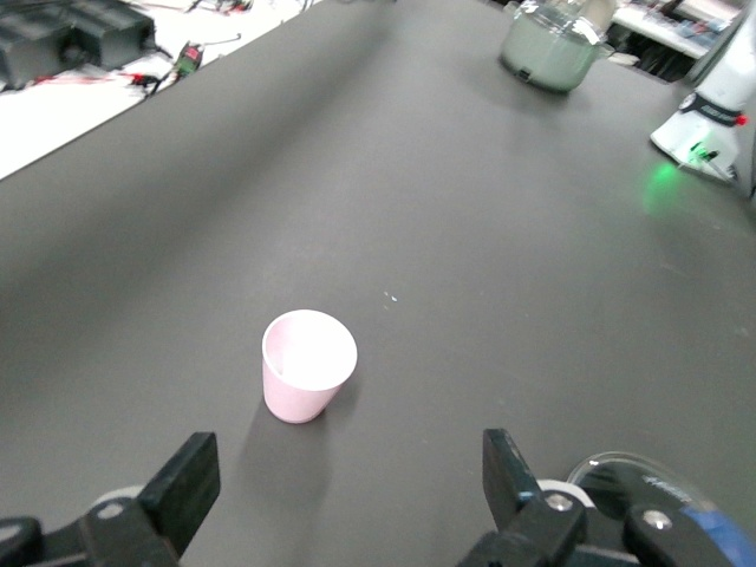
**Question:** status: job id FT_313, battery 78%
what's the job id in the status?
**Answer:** the job id is FT_313.

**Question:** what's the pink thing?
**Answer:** a cup

**Question:** please estimate depth for the cup at (308, 367)
**Answer:** 41.4 centimetres

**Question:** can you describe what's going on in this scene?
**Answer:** a black two-fingered gripper is reaching over a mostly empty grey surface with a small pink cup on it. farther back there's a pale green container with a clear top and a white device casting a green glow. some electronics and wires sit on a white surface off to the side.

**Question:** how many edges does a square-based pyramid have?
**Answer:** eight edges

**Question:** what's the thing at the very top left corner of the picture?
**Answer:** it's a pair of dark, boxy devices with some wires around them.

